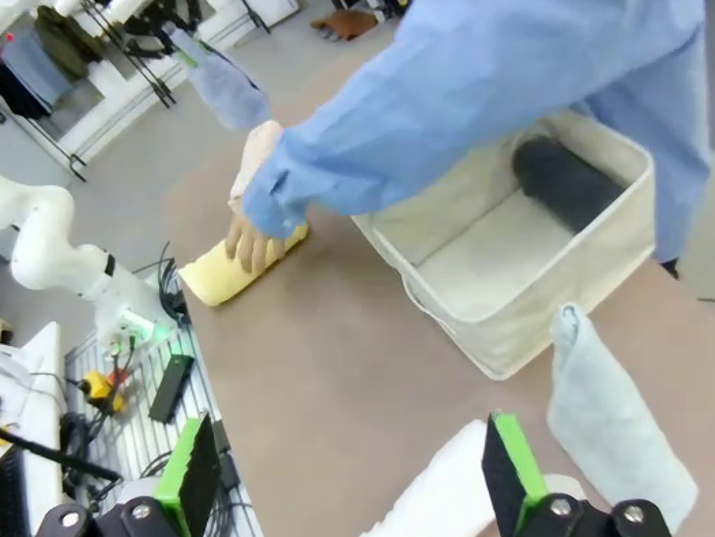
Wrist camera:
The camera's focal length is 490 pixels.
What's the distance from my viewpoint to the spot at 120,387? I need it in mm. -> 1007 mm
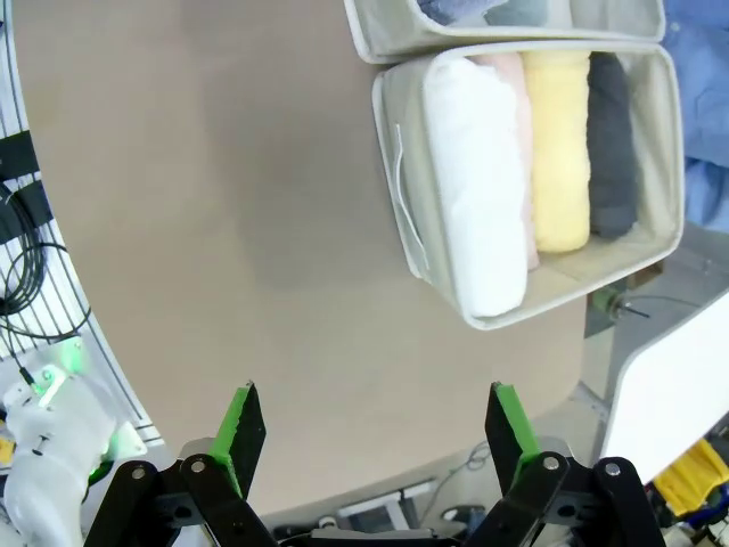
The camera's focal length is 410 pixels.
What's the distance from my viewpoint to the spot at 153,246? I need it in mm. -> 367 mm
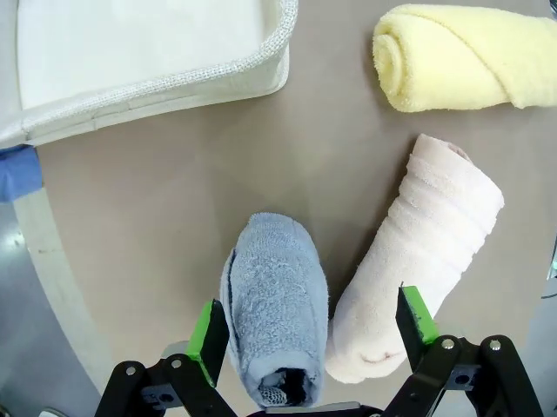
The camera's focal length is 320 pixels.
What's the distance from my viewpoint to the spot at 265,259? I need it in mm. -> 174 mm
